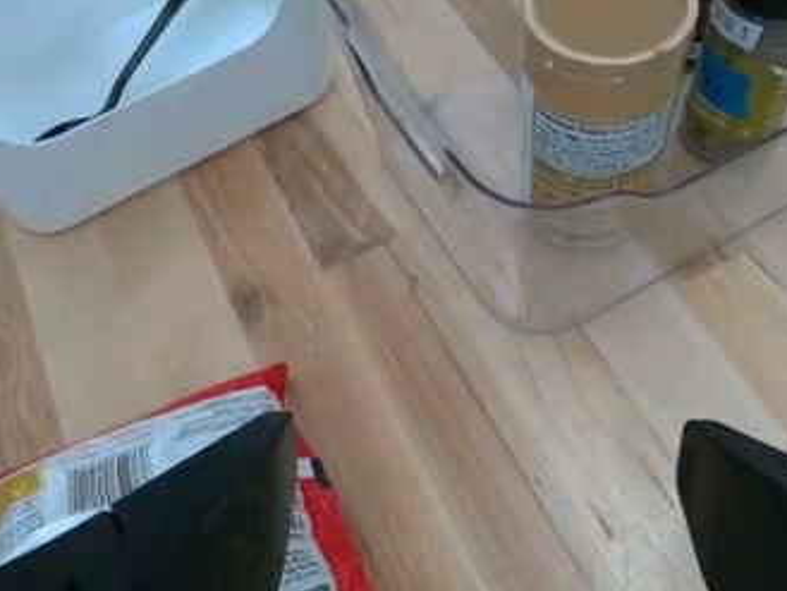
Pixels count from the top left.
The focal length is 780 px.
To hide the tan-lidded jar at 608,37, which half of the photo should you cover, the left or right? Right
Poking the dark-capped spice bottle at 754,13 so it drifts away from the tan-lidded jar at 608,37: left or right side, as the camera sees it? Left
